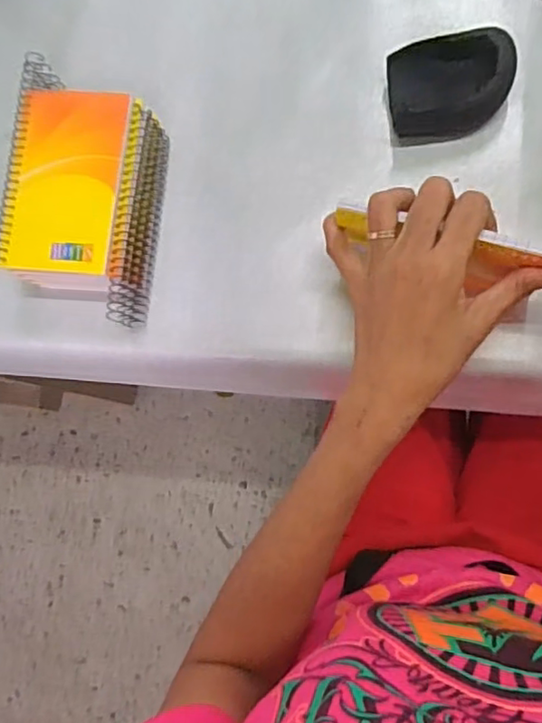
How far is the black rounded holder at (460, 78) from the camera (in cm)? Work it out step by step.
Opposite edges: (386, 78), (515, 78)
Physical size ~ 9.2 cm
Size in pixels = 515 - 386 = 129 px
Focal length ~ 600 px
Depth = focal length * physical size / size in pixels = 600 * 9.2 / 129 = 42.8 cm
